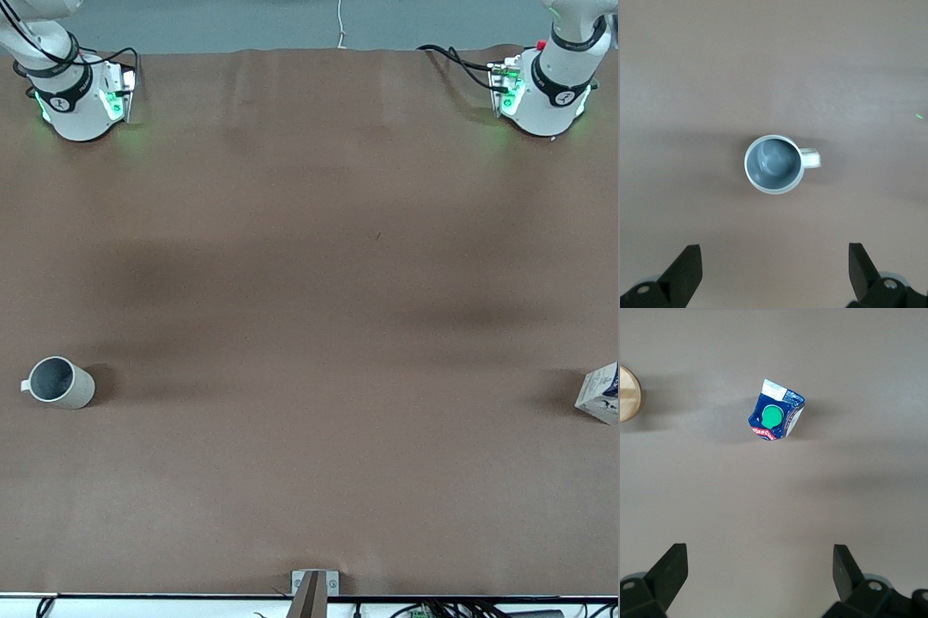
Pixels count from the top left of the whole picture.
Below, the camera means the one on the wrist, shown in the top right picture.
Input: sideways + vertical offset from gripper axis to the cup seen at (774, 165)
Output: 1.7 centimeters to the left / 1.3 centimeters up
Input: Along the approach vector, what's the offset from the TCP to the cup seen at (774, 165)?
Output: 27.7 centimeters
